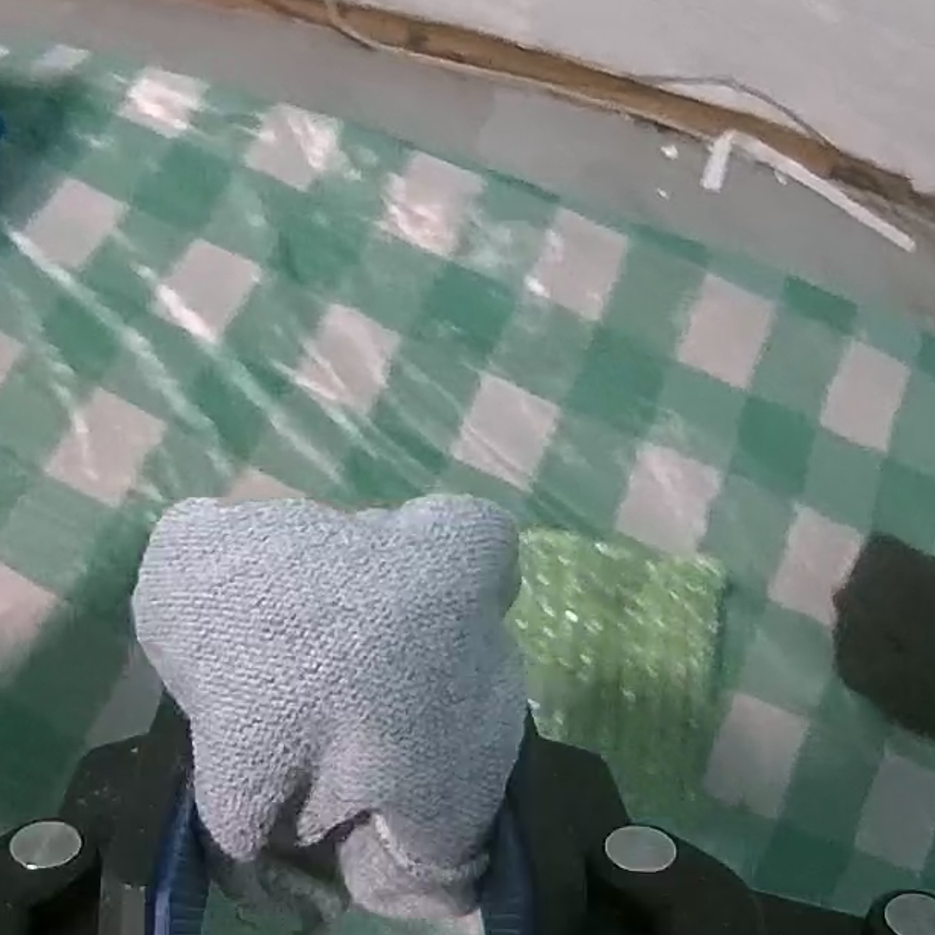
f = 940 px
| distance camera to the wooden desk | No wooden desk in view. |
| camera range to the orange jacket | Not visible. |
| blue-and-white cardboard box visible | False. |
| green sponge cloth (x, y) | (x=618, y=653) |
